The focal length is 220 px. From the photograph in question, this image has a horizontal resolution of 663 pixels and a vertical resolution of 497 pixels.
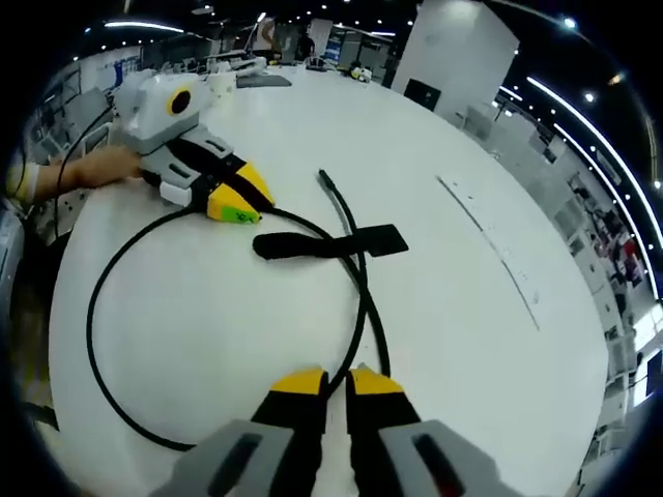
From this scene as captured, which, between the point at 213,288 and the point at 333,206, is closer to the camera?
the point at 213,288

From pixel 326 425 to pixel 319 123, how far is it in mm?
443

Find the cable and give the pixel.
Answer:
(90, 312)

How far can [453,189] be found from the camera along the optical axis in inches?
12.20

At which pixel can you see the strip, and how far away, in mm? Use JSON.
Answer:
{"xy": [385, 241], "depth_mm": 208}

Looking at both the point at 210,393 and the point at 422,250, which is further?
the point at 422,250

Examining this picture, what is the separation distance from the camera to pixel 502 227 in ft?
0.992

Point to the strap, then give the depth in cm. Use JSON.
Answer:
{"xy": [332, 244], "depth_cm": 18.6}

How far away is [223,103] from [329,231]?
0.494 metres

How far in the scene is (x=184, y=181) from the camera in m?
0.143

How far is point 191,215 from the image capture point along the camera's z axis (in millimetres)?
176

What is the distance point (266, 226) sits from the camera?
18.8 centimetres

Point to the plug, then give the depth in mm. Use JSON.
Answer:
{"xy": [324, 178], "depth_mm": 239}

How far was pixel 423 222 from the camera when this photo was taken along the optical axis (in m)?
0.242

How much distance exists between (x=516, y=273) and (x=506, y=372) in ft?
0.523

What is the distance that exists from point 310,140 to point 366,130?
0.147 m

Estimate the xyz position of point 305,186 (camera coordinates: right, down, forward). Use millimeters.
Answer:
(-32, -85, 230)

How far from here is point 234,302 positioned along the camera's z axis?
0.144m

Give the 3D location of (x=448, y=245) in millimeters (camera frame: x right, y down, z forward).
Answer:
(132, -21, 229)

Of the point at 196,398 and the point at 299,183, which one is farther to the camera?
the point at 299,183

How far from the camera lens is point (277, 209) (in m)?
0.195
